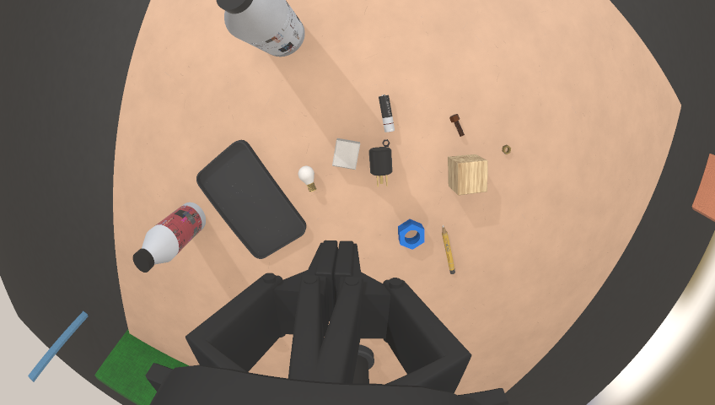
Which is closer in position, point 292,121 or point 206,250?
point 292,121

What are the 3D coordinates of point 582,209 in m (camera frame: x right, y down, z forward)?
(0.447, 0.014, 0.428)

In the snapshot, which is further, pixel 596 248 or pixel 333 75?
pixel 596 248

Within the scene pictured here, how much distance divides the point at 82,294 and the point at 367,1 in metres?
2.750

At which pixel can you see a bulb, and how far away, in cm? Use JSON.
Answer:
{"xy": [307, 177], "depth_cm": 37.9}

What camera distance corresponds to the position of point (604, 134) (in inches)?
14.69

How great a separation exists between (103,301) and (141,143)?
207.6 centimetres

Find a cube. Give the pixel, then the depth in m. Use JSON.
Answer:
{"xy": [467, 174], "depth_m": 0.355}

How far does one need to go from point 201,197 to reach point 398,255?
34.0cm

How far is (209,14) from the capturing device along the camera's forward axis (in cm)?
30.8

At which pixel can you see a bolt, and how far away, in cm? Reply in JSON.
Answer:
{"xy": [457, 124], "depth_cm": 36.7}

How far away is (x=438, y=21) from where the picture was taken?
322 millimetres

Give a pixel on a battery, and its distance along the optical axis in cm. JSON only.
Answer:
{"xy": [386, 113], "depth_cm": 35.7}

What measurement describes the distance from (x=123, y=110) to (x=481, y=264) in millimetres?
702

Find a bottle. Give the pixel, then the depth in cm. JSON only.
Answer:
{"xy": [264, 24], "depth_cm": 21.3}

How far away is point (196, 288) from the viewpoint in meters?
0.479

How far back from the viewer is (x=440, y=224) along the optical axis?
1.416 ft

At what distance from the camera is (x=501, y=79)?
0.350 metres

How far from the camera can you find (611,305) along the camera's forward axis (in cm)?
148.2

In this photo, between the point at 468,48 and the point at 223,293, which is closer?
the point at 468,48

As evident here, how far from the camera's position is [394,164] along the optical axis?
0.397 metres

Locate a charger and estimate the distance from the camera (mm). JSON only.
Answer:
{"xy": [380, 162], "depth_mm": 364}

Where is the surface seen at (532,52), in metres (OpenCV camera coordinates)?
(0.274, -0.234, 0.331)
